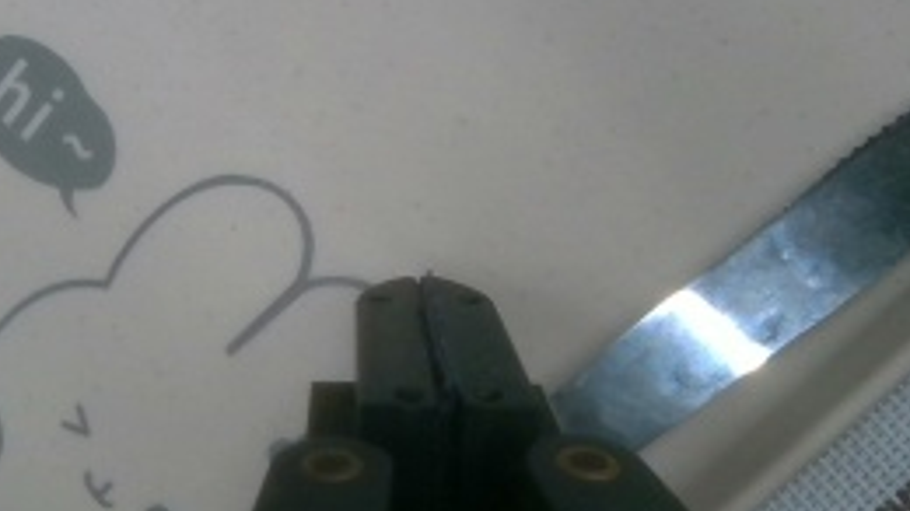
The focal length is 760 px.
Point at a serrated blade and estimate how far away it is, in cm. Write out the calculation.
Location: (834, 225)
Endpoints: (804, 195), (874, 283)
Apparent size = sqrt((874 - 804)**2 + (283 - 195)**2) = 112 px
Actual size ~ 1.5 cm
Depth = focal length * actual size / apparent size = 760 * 1.5 / 112 = 10.2 cm
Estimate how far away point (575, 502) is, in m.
0.064
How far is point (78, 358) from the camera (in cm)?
12.1
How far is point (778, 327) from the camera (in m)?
0.106
